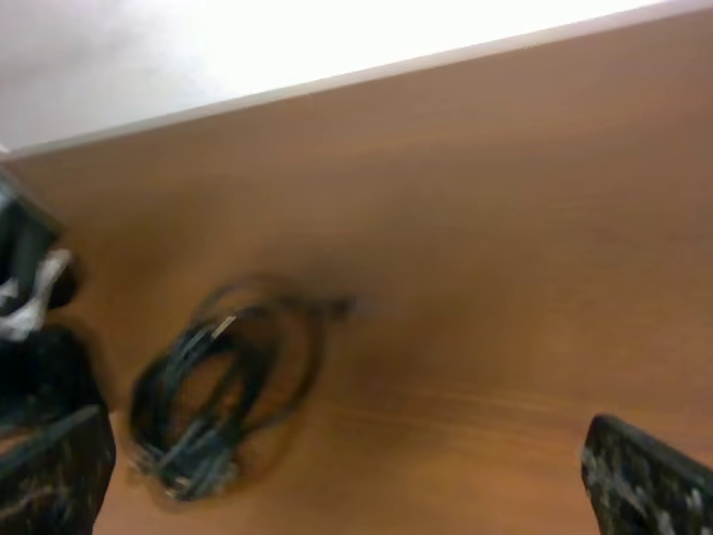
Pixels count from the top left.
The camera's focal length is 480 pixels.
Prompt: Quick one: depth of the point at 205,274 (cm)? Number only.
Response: 48.2

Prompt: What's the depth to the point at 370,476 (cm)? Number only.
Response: 30.6

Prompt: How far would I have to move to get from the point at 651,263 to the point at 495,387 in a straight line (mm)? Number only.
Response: 132

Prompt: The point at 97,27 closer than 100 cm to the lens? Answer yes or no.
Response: Yes.

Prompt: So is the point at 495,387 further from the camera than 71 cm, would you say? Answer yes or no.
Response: No.

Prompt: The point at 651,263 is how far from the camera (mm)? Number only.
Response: 317

